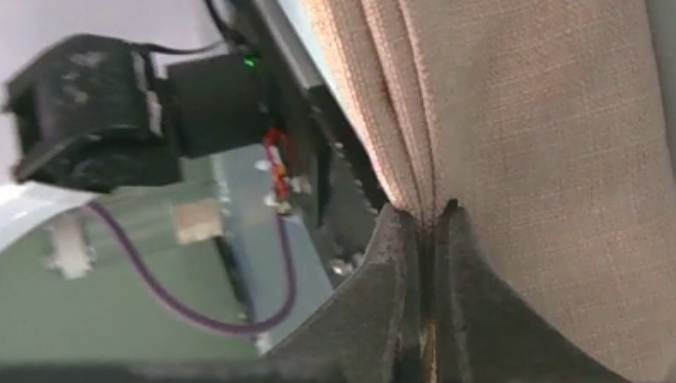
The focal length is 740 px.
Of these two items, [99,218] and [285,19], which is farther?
[99,218]

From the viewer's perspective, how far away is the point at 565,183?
0.140 meters

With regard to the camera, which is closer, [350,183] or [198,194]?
[350,183]

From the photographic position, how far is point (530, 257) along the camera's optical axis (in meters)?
0.141

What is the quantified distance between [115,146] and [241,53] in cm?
10.2

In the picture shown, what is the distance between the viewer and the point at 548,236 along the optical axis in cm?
14.1

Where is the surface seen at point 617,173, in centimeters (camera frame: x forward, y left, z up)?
(14.1, -5.6, 0.3)

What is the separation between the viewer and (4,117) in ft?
1.524

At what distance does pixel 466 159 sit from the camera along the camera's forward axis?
13.5 cm

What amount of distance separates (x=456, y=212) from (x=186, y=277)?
883mm

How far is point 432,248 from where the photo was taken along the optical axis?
0.122 meters

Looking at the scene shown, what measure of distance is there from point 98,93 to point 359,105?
0.334 metres

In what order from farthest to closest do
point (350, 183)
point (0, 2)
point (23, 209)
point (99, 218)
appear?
point (99, 218), point (0, 2), point (23, 209), point (350, 183)

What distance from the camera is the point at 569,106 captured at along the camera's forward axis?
5.44 inches

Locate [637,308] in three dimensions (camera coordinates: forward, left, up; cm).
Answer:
(14.4, -6.0, -2.4)

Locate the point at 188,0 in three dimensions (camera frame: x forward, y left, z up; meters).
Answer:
(0.788, 0.155, 0.201)

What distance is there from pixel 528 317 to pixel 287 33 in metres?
0.389

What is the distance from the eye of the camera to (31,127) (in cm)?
45.0

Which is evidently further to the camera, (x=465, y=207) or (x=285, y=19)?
(x=285, y=19)

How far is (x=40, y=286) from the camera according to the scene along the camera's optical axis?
94.1cm

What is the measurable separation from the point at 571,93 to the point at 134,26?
71.5cm

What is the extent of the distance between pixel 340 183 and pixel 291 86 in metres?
0.074

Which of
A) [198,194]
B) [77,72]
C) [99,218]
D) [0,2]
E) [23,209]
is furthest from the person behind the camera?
[198,194]
